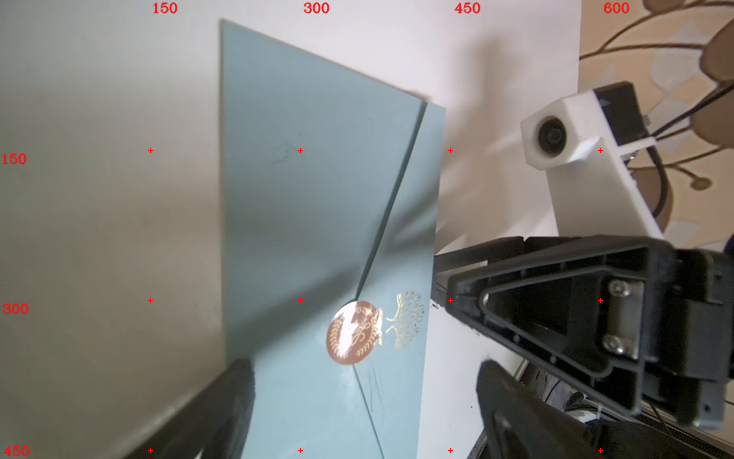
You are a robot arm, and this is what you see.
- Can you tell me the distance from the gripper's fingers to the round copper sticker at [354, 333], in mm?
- approximately 31 mm
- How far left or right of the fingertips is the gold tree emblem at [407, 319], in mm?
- 25 mm right
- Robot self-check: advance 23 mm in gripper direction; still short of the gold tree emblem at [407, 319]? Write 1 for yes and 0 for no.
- 1
